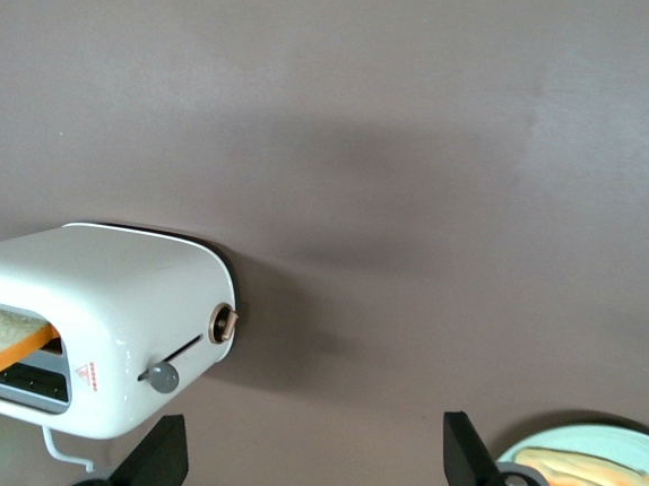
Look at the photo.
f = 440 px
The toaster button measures 2.5 cm across.
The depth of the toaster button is 31.8 cm.
